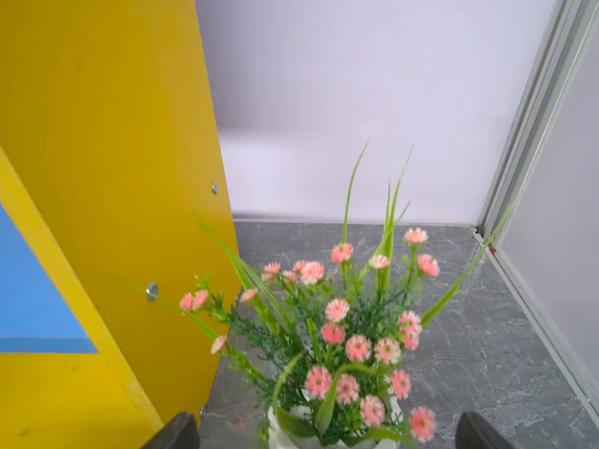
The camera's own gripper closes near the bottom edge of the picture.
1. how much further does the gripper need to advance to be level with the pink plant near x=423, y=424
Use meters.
0.013 m
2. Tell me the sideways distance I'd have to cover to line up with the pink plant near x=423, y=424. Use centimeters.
3.6 cm to the right
